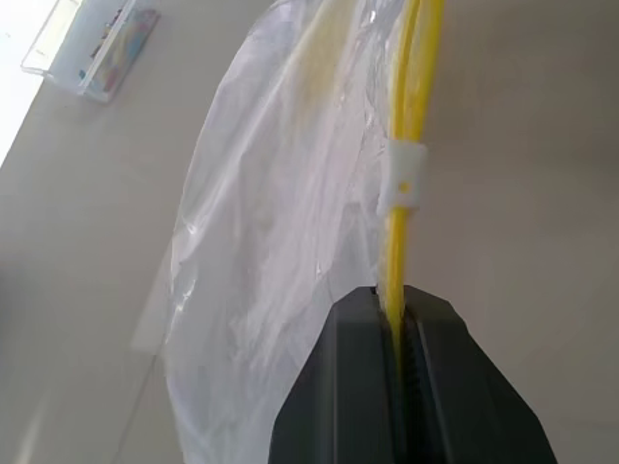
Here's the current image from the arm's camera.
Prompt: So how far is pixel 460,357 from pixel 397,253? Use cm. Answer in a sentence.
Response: They're about 2.0 centimetres apart.

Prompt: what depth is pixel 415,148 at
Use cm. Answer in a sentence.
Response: It's roughly 8.3 centimetres from the lens.

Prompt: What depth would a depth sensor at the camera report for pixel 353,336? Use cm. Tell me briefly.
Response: Depth: 7.1 centimetres.

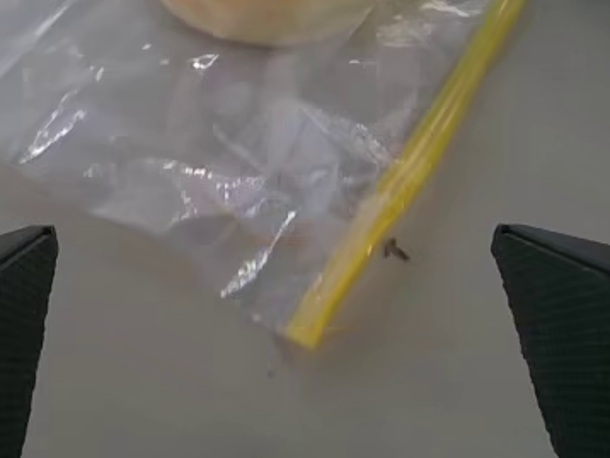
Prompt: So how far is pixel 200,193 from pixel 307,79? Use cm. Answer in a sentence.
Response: They're about 6.5 centimetres apart.

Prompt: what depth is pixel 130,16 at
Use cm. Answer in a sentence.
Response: It's roughly 23.8 centimetres from the lens.

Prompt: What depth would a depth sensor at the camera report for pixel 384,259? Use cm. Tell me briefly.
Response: Depth: 17.1 centimetres.

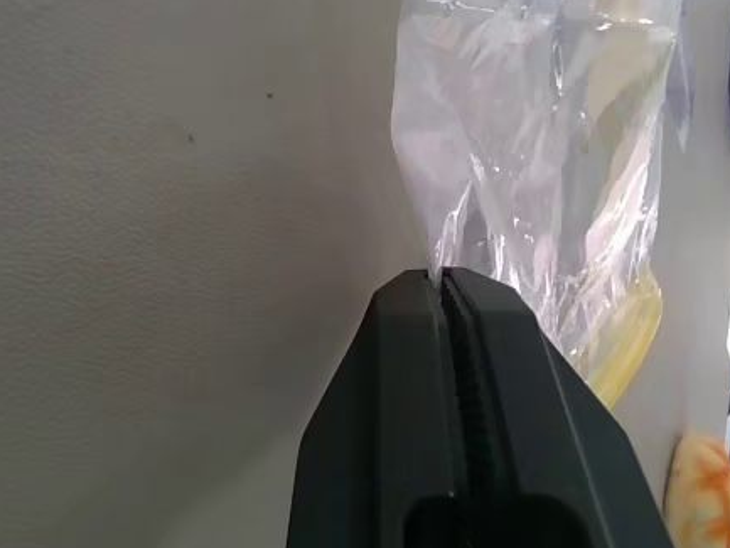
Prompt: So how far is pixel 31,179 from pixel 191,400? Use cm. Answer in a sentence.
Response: They're about 3.4 centimetres apart.

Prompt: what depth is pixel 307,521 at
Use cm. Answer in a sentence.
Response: It's roughly 6.2 centimetres from the lens.

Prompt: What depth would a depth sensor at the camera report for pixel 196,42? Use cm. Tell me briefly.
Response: Depth: 8.2 centimetres.

